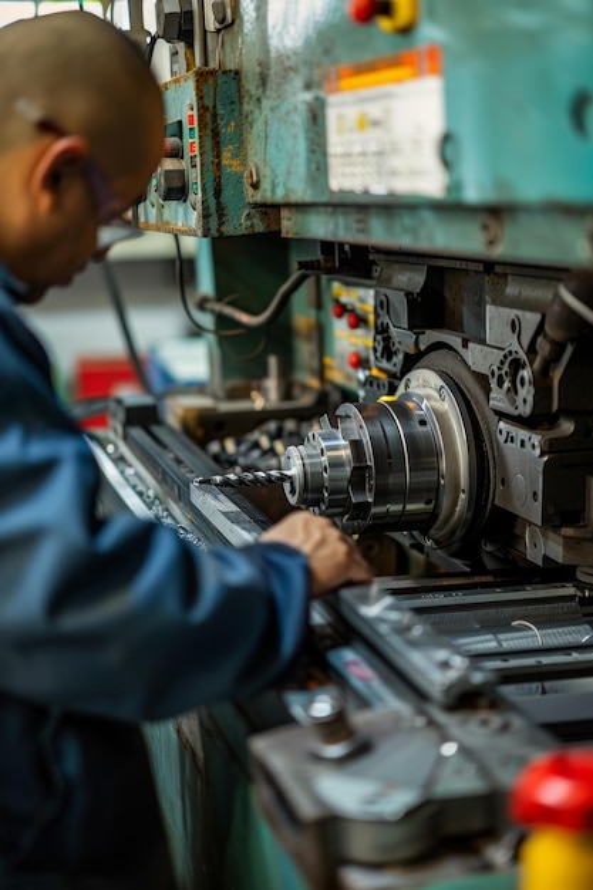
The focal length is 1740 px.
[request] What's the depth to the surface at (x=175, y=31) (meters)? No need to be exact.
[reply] 2.2 m
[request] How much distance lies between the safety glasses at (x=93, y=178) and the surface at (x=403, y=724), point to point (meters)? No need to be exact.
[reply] 0.5 m
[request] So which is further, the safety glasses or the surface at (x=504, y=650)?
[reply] the surface at (x=504, y=650)
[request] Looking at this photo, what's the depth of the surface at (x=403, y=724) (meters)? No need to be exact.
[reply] 1.5 m
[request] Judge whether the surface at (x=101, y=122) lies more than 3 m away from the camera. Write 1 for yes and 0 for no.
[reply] 0
